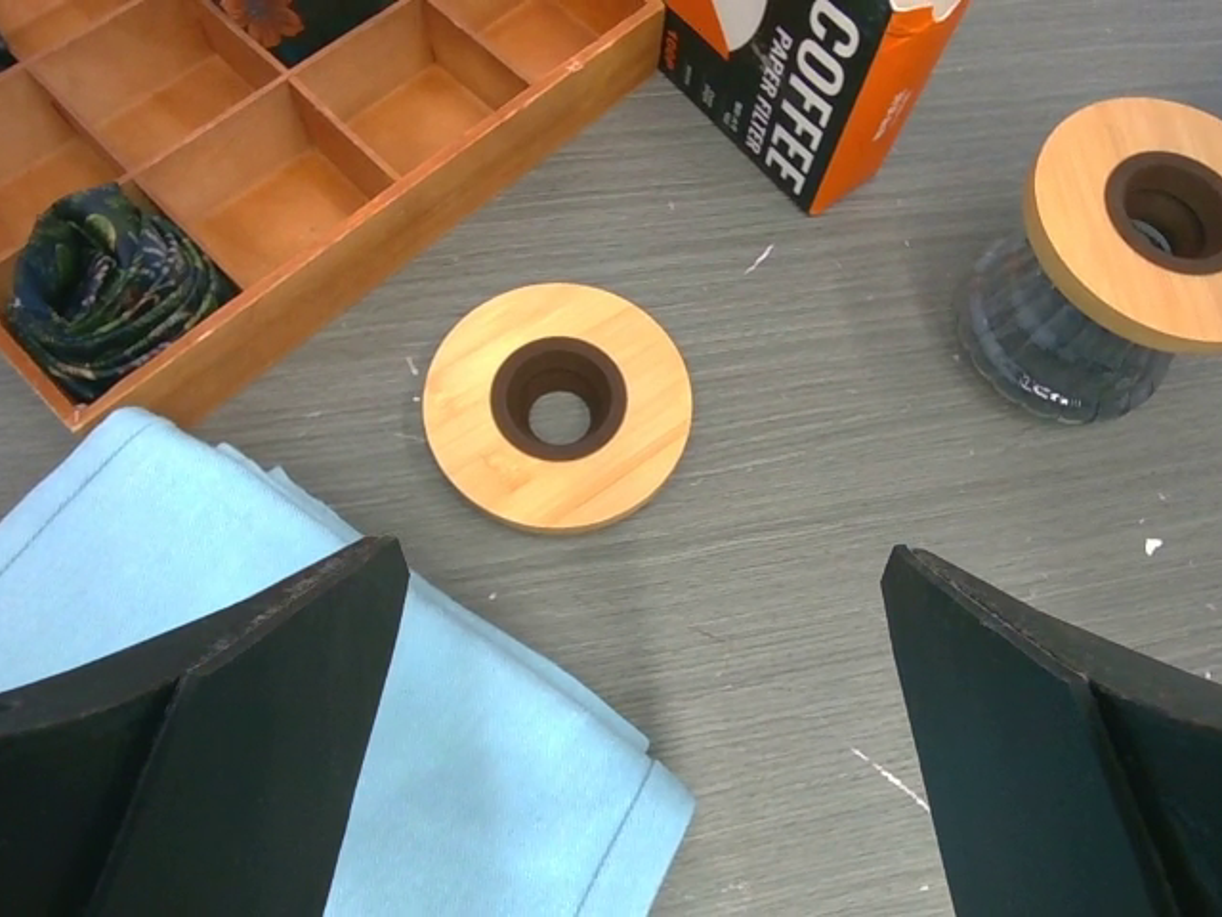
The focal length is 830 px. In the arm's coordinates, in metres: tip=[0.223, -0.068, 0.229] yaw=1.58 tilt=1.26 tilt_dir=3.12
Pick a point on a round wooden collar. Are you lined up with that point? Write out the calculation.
Round wooden collar: at (554, 339)
Going straight down, the gripper lands at: (602, 695)
Gap right in the image ≈ -0.026 m
Gap up in the image ≈ 0.156 m
Image right, in the arm's axes = (cos(yaw), sin(yaw)) = (cos(1.58), sin(1.58)) = (-0.009, 1.000)
Image up, in the arm's axes = (-sin(yaw), cos(yaw)) = (-1.000, -0.009)
Move = gap right × image right + gap up × image up = -0.026 × (-0.009, 1.000) + 0.156 × (-1.000, -0.009) = (-0.156, -0.027) m
Goal = tip + move = (0.223, -0.068) + (-0.156, -0.027) = (0.067, -0.095) m
Distance to move = √((-0.156)² + (-0.027)²) = 0.158 m
Lined up (within 0.02 m)? 0.158 ≥ 0.02, so no
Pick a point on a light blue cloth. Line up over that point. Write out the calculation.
Light blue cloth: at (520, 816)
Going straight down, the gripper lands at: (602, 695)
Gap right in the image ≈ -0.028 m
Gap up in the image ≈ -0.046 m
Image right, in the arm's axes = (cos(yaw), sin(yaw)) = (cos(1.58), sin(1.58)) = (-0.009, 1.000)
Image up, in the arm's axes = (-sin(yaw), cos(yaw)) = (-1.000, -0.009)
Move = gap right × image right + gap up × image up = -0.028 × (-0.009, 1.000) + (-0.046) × (-1.000, -0.009) = (0.046, -0.028) m
Goal = tip + move = (0.223, -0.068) + (0.046, -0.028) = (0.269, -0.096) m
Distance to move = √(0.046² + (-0.028)²) = 0.054 m
Lined up already (within 0.02 m)? 0.054 ≥ 0.02, so no
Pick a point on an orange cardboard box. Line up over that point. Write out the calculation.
Orange cardboard box: at (802, 71)
Going straight down, the gripper lands at: (602, 695)
Gap right in the image ≈ 0.086 m
Gap up in the image ≈ 0.274 m
Image right, in the arm's axes = (cos(yaw), sin(yaw)) = (cos(1.58), sin(1.58)) = (-0.009, 1.000)
Image up, in the arm's axes = (-sin(yaw), cos(yaw)) = (-1.000, -0.009)
Move = gap right × image right + gap up × image up = 0.086 × (-0.009, 1.000) + 0.274 × (-1.000, -0.009) = (-0.275, 0.084) m
Goal = tip + move = (0.223, -0.068) + (-0.275, 0.084) = (-0.052, 0.016) m
Distance to move = √((-0.275)² + 0.084²) = 0.288 m
Lined up already (within 0.02 m)? 0.288 ≥ 0.02, so no
